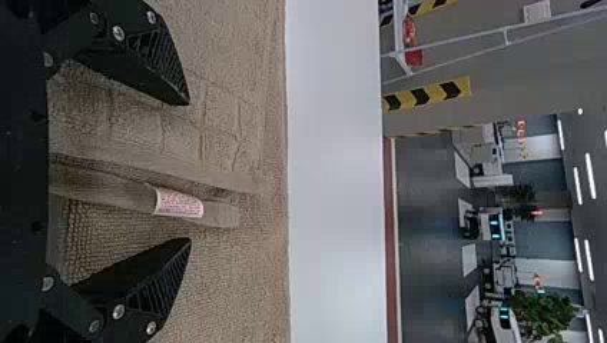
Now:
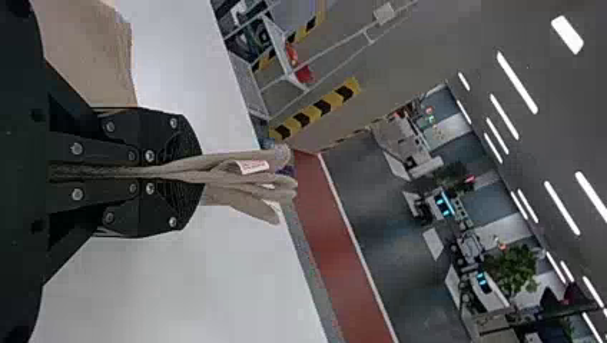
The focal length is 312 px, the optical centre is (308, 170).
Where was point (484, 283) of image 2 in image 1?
[505, 318]
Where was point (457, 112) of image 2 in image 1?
[552, 132]
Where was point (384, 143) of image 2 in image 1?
[458, 143]
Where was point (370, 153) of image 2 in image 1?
[440, 148]
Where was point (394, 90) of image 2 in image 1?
[506, 103]
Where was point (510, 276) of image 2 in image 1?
[536, 321]
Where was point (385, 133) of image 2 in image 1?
[464, 134]
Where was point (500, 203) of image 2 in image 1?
[557, 245]
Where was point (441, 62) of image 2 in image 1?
[580, 89]
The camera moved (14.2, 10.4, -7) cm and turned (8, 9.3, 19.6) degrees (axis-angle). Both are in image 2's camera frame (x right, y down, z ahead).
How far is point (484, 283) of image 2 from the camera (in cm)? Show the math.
In image 1: (505, 318)
Lens distortion: small
Corrected for the turn = (505, 318) rotated by (-8, -9.3, -19.6) degrees = (493, 291)
Parallax in x = 493 - 484 = 9 px, too small to triangulate
Depth by eye ≈ 608.2 cm
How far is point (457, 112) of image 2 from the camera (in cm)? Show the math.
In image 1: (552, 132)
Lens distortion: small
Corrected for the turn = (552, 132) rotated by (-8, -9.3, -19.6) degrees = (460, 114)
Parallax in x = 460 - 457 = 3 px, too small to triangulate
Depth by eye ≈ 1122.6 cm
